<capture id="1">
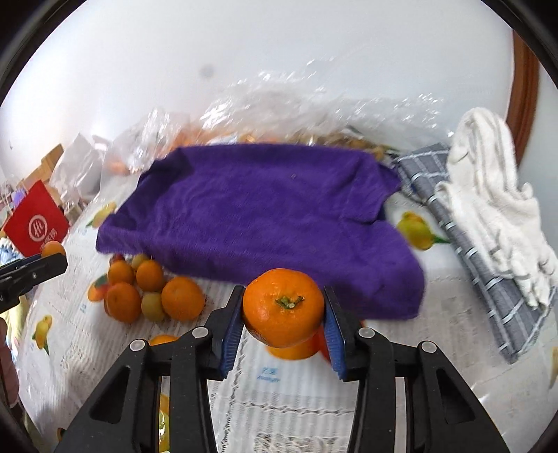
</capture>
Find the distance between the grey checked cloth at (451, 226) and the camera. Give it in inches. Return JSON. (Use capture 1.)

{"value_in": 7.6}

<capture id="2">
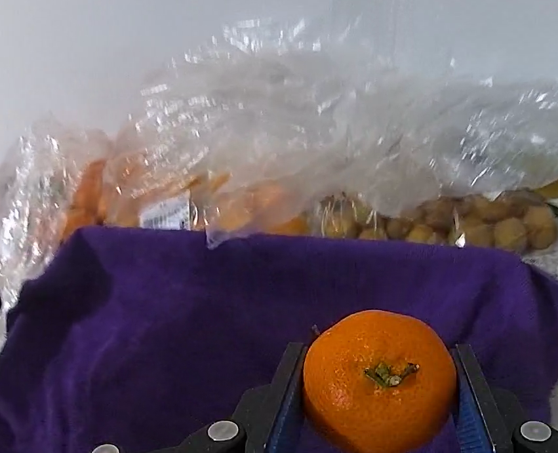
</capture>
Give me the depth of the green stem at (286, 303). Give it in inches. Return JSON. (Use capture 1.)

{"value_in": 3.8}

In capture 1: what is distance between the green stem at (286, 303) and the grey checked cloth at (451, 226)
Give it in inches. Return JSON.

{"value_in": 8.7}

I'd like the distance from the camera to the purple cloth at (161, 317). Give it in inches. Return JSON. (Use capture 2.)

{"value_in": 10.3}

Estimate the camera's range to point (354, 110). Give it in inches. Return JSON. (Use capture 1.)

{"value_in": 10.1}

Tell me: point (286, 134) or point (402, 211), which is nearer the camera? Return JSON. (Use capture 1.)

{"value": "point (402, 211)"}

